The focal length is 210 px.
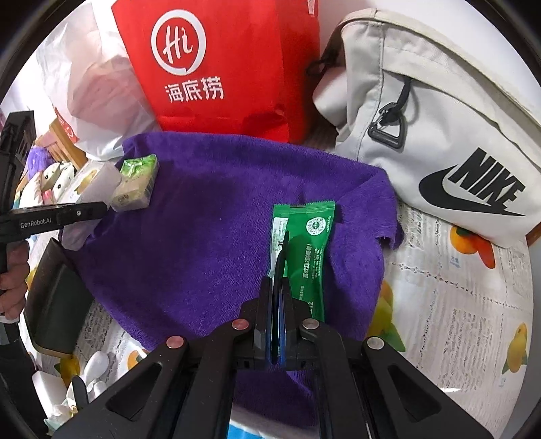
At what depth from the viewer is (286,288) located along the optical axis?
0.345ft

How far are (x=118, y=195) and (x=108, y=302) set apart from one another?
12.2cm

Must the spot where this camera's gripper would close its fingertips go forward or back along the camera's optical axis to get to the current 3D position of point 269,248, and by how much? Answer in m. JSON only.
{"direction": "forward", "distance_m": 0.044}

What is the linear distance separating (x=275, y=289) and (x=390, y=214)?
0.10 metres

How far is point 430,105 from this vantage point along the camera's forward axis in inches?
4.18

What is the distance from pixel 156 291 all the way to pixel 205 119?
200 mm

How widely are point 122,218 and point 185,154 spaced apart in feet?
0.38

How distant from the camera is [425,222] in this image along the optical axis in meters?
0.18

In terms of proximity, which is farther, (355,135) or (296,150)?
(296,150)

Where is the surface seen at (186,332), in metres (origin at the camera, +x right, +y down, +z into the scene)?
(-0.071, 0.083, 0.142)

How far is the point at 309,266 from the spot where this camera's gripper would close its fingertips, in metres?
0.03

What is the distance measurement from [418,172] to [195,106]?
0.820 feet

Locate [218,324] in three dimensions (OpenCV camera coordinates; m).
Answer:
(-0.043, 0.073, 0.145)

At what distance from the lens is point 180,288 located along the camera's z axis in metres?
0.16

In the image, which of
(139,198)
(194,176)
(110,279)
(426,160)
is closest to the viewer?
(426,160)

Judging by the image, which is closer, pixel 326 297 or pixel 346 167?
pixel 326 297

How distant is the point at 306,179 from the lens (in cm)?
19.8

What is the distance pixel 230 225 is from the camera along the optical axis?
19.1 centimetres

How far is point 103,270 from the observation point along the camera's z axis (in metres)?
0.17

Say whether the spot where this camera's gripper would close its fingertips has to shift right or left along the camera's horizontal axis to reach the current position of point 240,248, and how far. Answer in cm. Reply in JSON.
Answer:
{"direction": "left", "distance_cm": 3.1}

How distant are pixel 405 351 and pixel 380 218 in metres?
0.11

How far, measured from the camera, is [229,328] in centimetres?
7.5

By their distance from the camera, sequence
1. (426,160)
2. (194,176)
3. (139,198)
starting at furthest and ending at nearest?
(194,176), (139,198), (426,160)

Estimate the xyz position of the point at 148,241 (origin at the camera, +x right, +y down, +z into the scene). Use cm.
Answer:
(-13.1, 1.3, 18.9)

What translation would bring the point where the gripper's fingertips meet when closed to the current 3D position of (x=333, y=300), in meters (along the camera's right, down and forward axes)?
(0.039, 0.012, 0.002)

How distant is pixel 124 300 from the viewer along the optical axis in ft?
0.50

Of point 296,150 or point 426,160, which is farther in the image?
point 296,150
